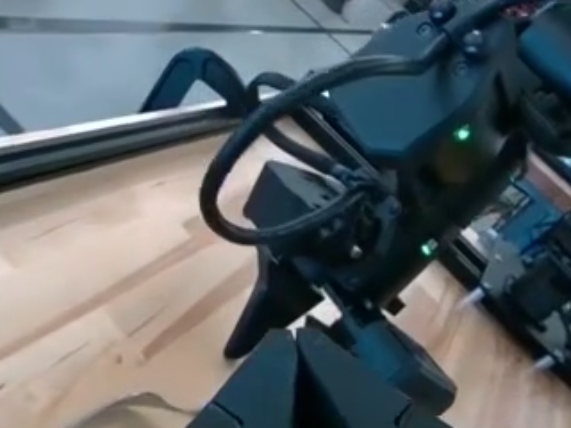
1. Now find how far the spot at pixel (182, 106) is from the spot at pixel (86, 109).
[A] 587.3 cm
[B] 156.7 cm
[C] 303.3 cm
[B]
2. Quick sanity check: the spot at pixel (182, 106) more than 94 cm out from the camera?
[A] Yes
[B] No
[B]
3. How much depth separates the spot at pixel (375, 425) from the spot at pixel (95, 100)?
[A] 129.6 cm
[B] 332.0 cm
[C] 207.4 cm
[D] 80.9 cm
[C]
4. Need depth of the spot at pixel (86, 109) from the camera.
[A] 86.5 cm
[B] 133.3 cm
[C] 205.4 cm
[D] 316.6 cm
[C]
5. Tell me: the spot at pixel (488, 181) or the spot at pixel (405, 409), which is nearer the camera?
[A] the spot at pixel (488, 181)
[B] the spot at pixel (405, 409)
[B]
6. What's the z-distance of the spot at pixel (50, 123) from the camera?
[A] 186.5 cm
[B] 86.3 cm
[A]
